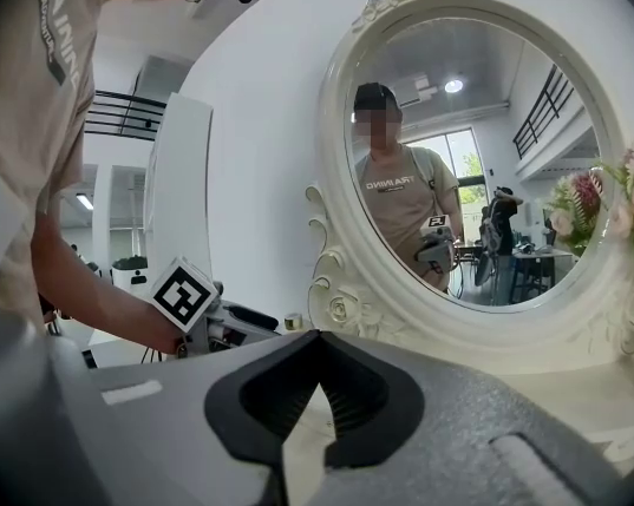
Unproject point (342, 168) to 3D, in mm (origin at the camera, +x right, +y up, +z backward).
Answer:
(43, 143, -280)

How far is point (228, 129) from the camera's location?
63.0 centimetres

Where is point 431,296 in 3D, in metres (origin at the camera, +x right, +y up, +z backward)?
(0.159, -0.062, -0.220)

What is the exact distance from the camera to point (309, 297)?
0.352m

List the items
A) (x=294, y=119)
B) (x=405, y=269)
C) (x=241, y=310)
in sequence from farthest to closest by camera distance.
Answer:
(x=294, y=119), (x=241, y=310), (x=405, y=269)

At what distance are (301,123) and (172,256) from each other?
29.08 inches

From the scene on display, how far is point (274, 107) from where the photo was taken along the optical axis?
0.440 meters

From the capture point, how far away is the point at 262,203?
19.85 inches

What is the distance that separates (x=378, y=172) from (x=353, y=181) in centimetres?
4.6

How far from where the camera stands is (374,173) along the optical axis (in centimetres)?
27.9

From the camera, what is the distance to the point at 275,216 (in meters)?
0.473

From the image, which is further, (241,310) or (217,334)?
(241,310)

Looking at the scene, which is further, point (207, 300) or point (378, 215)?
point (378, 215)

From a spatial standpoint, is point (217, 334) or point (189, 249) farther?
point (189, 249)

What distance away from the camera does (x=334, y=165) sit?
280 millimetres

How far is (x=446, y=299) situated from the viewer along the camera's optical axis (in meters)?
0.216

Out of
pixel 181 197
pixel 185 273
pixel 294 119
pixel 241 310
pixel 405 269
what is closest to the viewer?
pixel 185 273

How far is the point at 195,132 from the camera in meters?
0.707

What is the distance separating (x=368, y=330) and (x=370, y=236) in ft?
0.519

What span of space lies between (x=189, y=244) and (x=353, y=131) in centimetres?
81.3

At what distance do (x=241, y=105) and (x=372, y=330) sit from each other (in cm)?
87.1

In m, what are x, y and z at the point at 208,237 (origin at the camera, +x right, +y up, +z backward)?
(-0.530, 0.072, -0.795)

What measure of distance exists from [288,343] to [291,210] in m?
0.382
